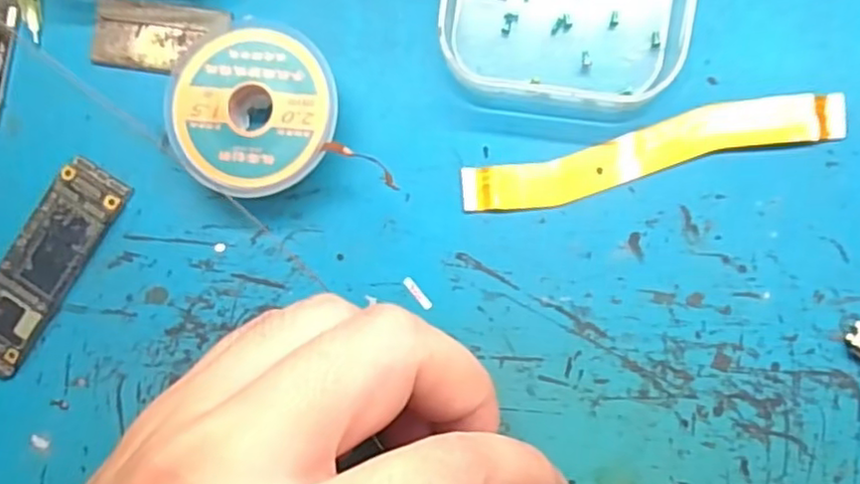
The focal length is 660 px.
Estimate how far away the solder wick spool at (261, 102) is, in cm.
17.8
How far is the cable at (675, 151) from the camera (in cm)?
17.6
